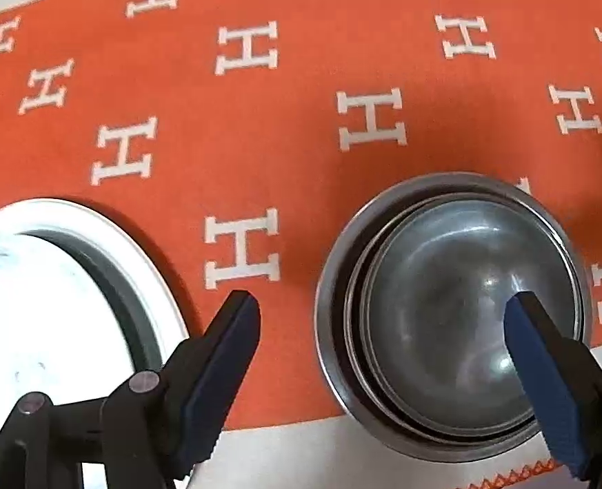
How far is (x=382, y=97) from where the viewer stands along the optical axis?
27.9cm

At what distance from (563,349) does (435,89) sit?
0.804 feet

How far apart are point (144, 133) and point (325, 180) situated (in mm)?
131

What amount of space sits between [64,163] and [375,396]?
0.843 feet

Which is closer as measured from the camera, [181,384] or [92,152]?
[181,384]

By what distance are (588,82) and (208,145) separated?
1.034ft

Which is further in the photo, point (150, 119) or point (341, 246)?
point (150, 119)

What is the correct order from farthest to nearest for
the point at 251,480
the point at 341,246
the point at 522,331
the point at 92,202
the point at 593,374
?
the point at 92,202
the point at 251,480
the point at 341,246
the point at 522,331
the point at 593,374

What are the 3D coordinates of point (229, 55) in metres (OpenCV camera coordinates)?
(-0.057, -0.137, 0.289)

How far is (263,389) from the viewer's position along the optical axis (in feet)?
0.786

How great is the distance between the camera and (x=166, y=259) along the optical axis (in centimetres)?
25.7

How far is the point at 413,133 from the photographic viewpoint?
10.74 inches

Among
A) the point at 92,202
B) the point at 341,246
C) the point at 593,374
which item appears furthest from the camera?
the point at 92,202

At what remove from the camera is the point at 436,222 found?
0.620 feet

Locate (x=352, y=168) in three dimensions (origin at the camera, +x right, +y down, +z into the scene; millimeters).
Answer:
(32, -49, 268)

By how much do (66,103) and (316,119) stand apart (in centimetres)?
19.9

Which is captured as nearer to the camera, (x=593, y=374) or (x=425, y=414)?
(x=593, y=374)

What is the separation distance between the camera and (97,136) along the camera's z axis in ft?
0.907

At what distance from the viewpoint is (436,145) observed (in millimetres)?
270

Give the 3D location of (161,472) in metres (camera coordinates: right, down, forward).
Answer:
(-0.026, 0.040, 0.065)

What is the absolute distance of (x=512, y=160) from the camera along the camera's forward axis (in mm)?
267

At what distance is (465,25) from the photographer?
29.4 centimetres

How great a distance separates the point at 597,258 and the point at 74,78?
1.389 feet
